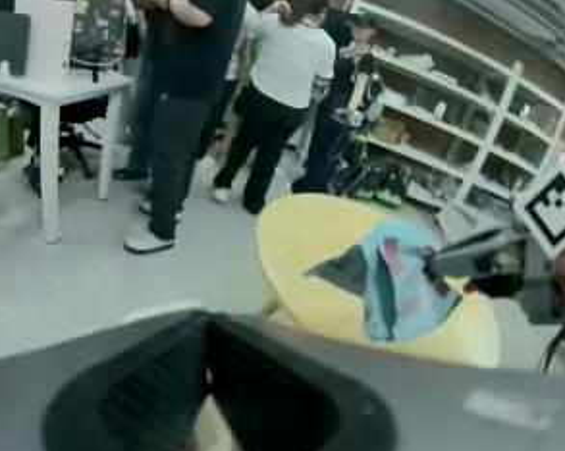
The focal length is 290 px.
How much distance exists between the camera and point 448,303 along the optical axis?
34.2 centimetres

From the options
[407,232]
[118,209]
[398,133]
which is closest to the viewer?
[407,232]

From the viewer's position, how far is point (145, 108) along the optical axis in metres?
1.513

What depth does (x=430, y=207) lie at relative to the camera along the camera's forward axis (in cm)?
386.7

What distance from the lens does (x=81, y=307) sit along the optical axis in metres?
0.977

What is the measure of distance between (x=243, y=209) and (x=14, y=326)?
5.145 ft

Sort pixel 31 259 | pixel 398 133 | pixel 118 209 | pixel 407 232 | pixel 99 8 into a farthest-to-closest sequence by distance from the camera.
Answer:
pixel 398 133, pixel 118 209, pixel 31 259, pixel 99 8, pixel 407 232

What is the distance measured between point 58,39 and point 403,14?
12.402 feet

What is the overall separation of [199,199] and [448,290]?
180.8 centimetres

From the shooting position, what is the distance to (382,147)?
3410 mm

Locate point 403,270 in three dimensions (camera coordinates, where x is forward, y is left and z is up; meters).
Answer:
(0.341, -0.139, -0.053)

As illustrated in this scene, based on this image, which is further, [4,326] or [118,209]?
[118,209]

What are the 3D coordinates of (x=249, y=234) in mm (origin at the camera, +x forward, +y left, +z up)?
(1872, 205, -58)

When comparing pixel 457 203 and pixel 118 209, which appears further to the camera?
pixel 457 203

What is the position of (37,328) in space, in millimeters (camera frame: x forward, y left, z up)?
(812, 847, -424)

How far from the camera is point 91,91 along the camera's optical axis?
0.931m

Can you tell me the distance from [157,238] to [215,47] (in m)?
0.963

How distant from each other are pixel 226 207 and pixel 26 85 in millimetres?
1472

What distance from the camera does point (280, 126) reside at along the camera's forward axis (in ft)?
5.658

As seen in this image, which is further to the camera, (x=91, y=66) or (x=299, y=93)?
(x=299, y=93)

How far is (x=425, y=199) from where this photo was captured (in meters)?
3.533

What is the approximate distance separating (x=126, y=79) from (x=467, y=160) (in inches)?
159.99

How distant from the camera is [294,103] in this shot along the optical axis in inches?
64.14
